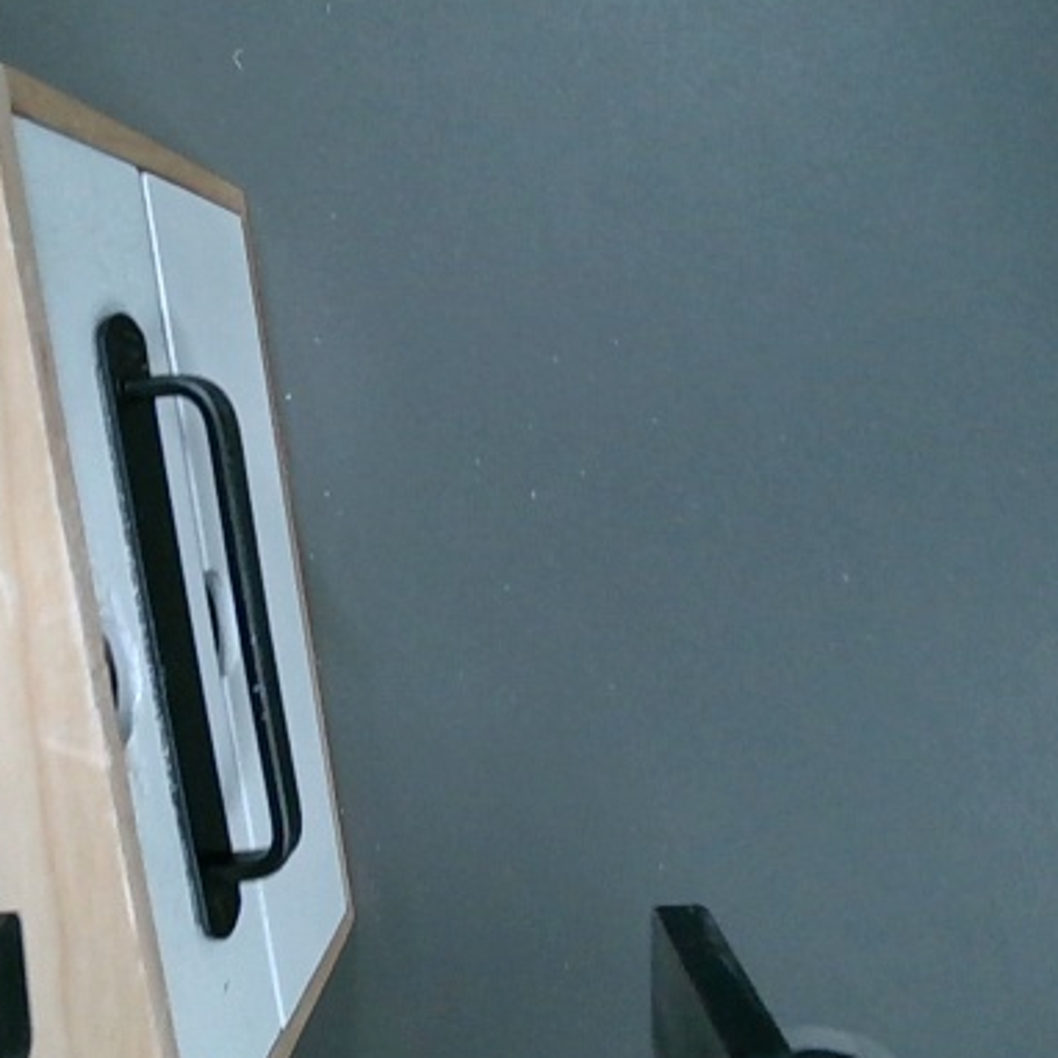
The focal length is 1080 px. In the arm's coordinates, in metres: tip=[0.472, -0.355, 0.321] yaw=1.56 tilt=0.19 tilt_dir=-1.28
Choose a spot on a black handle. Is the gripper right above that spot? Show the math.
Black handle: pixel (134, 389)
Going straight down, the gripper lands at: (520, 606)
Offset right in the picture ≈ -0.103 m
Offset up in the picture ≈ 0.095 m
Picture right, in the arm's axes = (cos(yaw), sin(yaw)) = (cos(1.56), sin(1.56)) = (0.011, 1.000)
Picture up, in the arm's axes = (-sin(yaw), cos(yaw)) = (-1.000, 0.011)
Move = offset right × picture right + offset up × picture up = -0.103 × (0.011, 1.000) + 0.095 × (-1.000, 0.011) = (-0.096, -0.102) m
New position = tip + move = (0.472, -0.355) + (-0.096, -0.102) = (0.376, -0.457) m
Length of the move = √((-0.096)² + (-0.102)²) = 0.140 m
Lined up (within 0.02 m)? 0.140 ≥ 0.02, so no
